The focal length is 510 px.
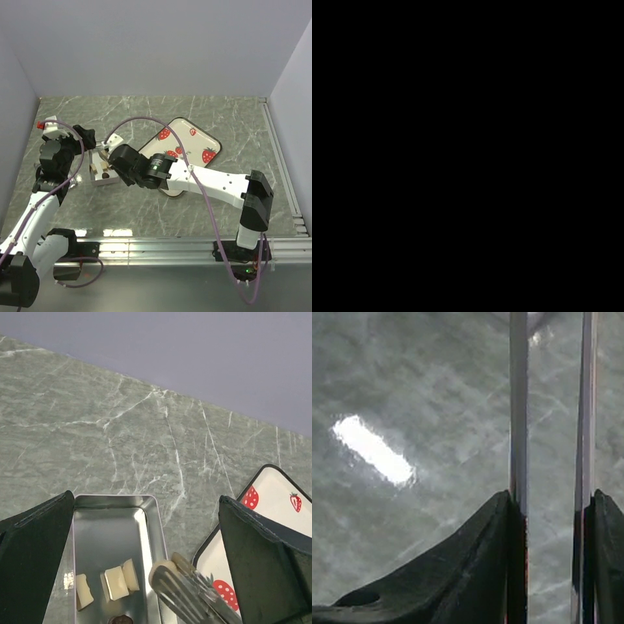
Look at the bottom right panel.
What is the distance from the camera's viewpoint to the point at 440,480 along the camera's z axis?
331mm

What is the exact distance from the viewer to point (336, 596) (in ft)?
1.134

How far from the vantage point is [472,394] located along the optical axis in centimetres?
32.3

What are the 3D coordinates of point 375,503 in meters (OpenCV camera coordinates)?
(-0.056, 0.022, 0.337)

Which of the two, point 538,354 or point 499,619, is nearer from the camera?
point 499,619

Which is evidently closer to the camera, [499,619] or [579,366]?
[499,619]

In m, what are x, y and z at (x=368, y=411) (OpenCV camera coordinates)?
(-0.059, -0.035, 0.330)

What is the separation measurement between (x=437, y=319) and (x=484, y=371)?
0.042 meters

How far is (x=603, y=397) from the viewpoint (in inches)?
12.43

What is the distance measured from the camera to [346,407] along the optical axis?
33.1 cm

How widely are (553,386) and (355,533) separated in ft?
0.504

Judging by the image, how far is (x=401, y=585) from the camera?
86mm

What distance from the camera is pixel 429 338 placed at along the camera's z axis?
322 millimetres

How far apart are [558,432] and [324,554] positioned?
0.164 m

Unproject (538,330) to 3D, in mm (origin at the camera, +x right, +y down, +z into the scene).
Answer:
(44, -86, 315)

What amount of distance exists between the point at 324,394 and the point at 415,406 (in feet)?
0.180

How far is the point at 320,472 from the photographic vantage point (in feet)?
1.107

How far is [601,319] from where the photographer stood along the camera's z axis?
0.310m

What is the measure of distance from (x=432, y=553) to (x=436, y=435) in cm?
22.9

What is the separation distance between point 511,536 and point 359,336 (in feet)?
0.739

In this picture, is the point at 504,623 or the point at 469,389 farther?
the point at 469,389
